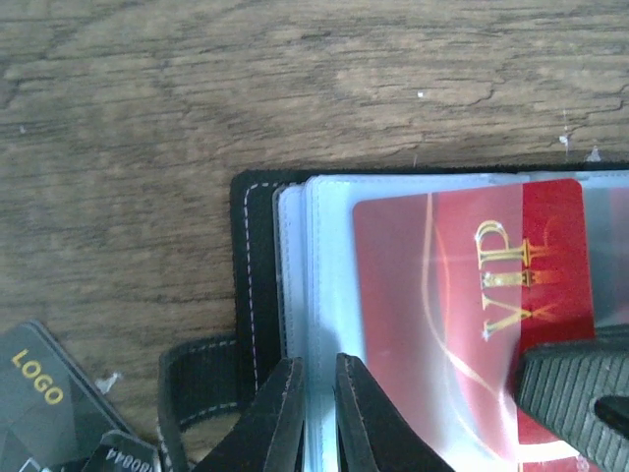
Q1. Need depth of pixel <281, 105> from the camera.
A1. 4.0 inches.

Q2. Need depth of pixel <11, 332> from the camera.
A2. 3.6 inches.

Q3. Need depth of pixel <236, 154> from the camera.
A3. 3.9 inches.

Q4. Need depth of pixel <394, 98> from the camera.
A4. 4.2 inches.

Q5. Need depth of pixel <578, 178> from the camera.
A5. 4.5 inches.

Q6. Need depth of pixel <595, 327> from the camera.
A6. 4.4 inches.

